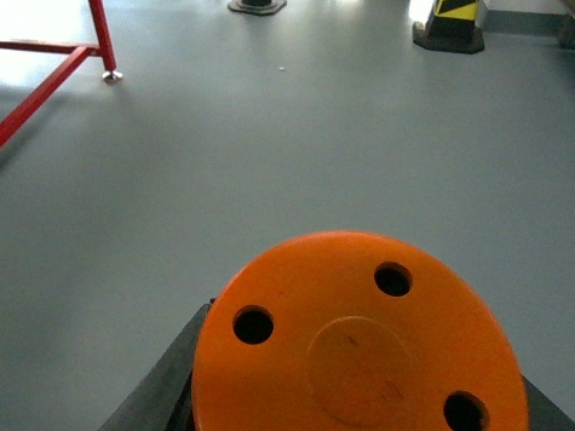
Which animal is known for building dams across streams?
The beaver
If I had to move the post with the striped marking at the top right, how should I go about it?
Keep it upright and move it by its base so it doesn't tip over.
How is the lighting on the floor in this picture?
Fairly even and soft
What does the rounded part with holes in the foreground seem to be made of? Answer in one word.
Plastic
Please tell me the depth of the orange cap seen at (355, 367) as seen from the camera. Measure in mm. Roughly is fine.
68 mm.
